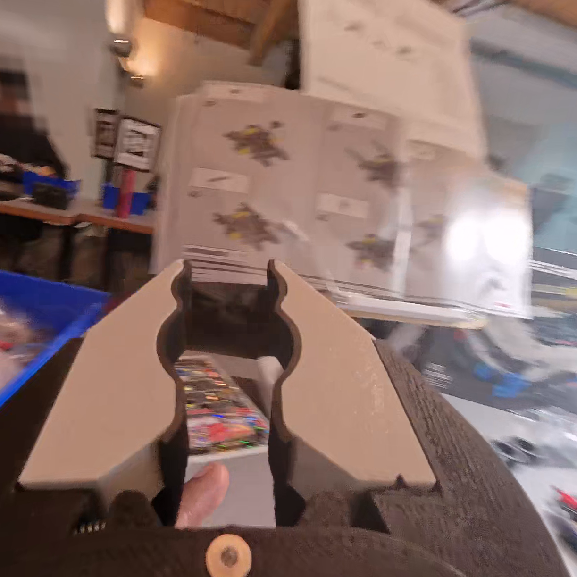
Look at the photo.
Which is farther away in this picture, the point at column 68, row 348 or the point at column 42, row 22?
point at column 42, row 22
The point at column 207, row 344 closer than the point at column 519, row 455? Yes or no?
yes
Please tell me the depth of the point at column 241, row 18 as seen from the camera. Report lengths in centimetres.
498.0
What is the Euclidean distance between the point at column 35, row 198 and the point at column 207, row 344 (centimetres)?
170.9
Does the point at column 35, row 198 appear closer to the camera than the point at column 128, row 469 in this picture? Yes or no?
no
